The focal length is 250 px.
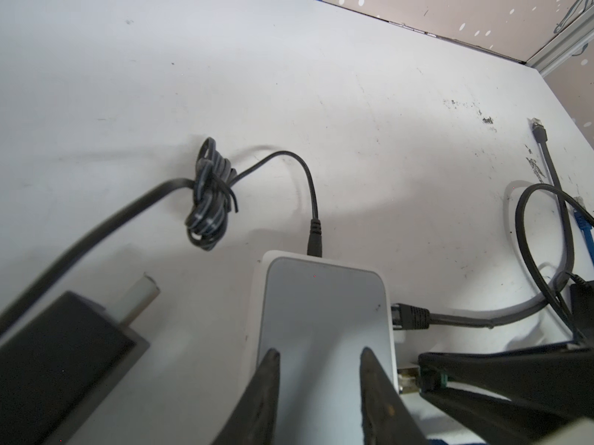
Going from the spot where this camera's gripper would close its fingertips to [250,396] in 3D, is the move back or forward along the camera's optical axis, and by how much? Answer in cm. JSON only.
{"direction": "back", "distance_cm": 2.2}

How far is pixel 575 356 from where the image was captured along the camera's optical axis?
0.08m

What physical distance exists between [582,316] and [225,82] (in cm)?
35.9

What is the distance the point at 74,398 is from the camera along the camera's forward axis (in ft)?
0.24

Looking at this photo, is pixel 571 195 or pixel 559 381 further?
pixel 571 195

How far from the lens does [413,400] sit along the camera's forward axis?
0.14m

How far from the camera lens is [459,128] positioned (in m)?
0.27

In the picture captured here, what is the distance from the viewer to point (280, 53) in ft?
0.68

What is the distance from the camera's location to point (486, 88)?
13.58 inches

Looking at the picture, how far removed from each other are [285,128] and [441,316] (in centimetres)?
16.2

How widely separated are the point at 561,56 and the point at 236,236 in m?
0.79

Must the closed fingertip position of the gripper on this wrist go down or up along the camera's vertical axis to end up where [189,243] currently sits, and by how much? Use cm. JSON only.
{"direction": "up", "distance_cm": 4.0}

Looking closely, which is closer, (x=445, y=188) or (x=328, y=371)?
(x=328, y=371)

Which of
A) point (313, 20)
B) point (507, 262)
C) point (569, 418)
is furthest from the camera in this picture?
point (313, 20)

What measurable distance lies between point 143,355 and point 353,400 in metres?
0.09

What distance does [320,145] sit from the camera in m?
0.18

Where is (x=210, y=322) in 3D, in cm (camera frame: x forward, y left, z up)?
(11.9, 3.9, -4.3)

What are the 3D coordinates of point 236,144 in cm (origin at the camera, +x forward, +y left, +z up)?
(16.0, 3.7, 4.6)

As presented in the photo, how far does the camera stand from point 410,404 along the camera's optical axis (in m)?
0.14

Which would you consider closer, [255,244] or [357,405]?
[357,405]

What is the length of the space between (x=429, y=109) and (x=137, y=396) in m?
0.32

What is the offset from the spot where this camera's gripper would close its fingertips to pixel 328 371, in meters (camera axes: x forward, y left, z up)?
(0.010, -0.006, -0.009)

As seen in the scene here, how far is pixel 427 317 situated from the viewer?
14.5cm

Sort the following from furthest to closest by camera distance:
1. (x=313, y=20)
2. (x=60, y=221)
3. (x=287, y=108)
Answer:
(x=313, y=20) > (x=287, y=108) > (x=60, y=221)

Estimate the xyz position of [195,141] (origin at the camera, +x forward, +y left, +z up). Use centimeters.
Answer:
(15.1, 5.9, 4.5)

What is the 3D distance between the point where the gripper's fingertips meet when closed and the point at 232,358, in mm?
43

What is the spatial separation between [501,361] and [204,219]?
138mm
